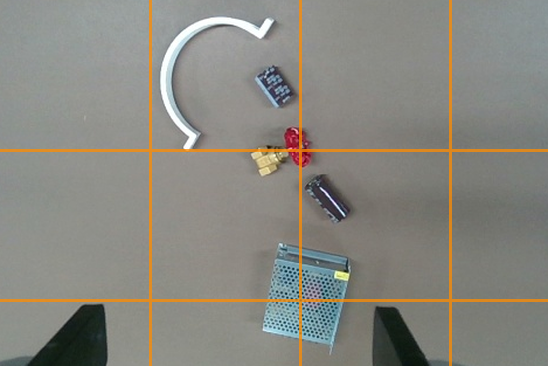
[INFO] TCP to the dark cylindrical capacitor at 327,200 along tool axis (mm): 421
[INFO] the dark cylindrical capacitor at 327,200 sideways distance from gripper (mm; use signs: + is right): +87
